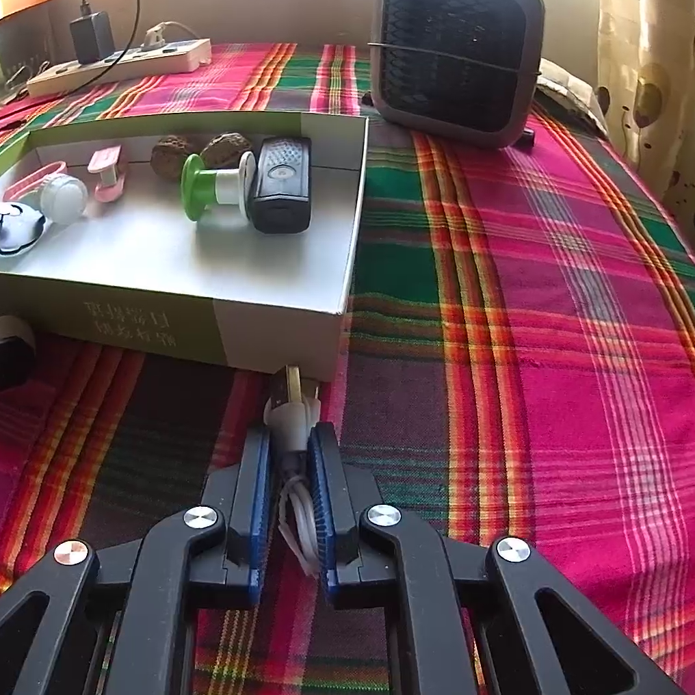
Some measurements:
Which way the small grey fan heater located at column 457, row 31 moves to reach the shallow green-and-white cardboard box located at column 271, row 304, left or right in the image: left.
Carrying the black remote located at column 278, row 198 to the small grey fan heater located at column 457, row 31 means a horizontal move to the right in the frame.
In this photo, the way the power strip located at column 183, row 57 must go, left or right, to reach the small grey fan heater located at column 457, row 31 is right.
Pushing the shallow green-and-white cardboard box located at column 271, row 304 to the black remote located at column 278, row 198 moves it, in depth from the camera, farther
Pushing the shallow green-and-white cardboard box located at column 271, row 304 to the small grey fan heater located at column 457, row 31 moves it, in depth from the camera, farther
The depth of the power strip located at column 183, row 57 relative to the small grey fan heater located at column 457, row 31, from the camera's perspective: farther.
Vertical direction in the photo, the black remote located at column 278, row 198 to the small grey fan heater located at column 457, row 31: up.
